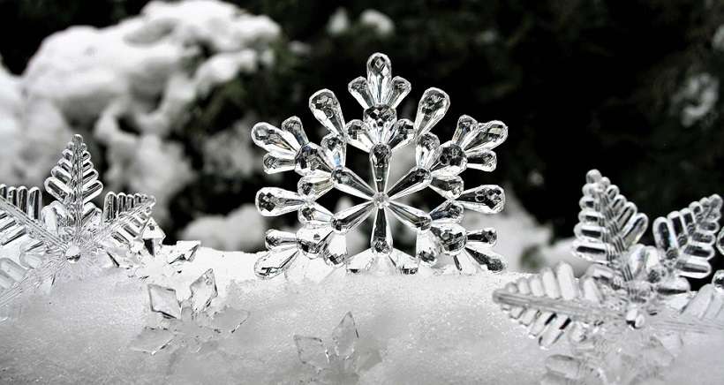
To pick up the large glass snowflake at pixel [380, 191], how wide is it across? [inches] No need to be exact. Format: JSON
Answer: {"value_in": 4}
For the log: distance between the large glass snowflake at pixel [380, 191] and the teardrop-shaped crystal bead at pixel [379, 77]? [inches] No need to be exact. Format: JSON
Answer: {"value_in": 2}
